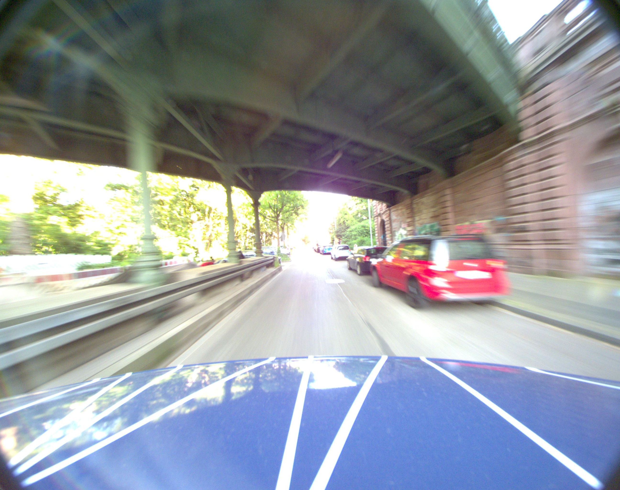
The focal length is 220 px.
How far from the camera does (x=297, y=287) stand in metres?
8.65

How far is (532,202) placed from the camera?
6.92m

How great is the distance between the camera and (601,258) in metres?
5.85

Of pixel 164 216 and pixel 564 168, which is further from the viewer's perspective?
pixel 164 216

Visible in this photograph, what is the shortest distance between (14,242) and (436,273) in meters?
19.3

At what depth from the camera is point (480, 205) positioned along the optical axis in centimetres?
920

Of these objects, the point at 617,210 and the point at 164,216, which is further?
the point at 164,216

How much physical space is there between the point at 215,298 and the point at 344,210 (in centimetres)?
3809

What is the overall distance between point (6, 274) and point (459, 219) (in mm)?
20513

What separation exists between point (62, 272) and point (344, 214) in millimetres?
36707

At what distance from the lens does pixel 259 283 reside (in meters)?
8.38

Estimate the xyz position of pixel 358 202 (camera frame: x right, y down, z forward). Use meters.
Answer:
(11.37, -10.77, 52.32)

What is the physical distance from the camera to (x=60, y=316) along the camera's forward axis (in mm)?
2353

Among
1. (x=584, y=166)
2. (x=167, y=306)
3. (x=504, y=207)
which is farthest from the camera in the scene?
(x=504, y=207)

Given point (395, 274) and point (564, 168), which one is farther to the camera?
point (564, 168)

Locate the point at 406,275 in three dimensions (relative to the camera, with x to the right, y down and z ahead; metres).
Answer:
(2.26, 0.68, 5.19)

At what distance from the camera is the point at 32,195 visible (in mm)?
12085

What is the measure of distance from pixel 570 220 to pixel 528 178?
1.73 metres

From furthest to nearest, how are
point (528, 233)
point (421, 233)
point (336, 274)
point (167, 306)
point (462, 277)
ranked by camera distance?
1. point (421, 233)
2. point (336, 274)
3. point (528, 233)
4. point (462, 277)
5. point (167, 306)

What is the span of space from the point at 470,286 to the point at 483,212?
6729 millimetres

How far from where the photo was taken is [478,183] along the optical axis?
9233 millimetres

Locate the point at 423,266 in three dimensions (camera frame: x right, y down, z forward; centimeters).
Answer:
(241, 41, 467)

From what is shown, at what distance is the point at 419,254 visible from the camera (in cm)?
481
